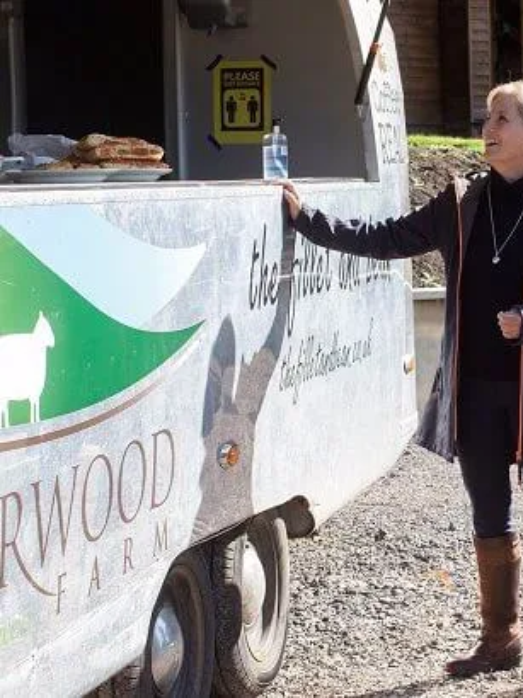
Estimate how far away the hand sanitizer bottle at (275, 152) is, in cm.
878.7
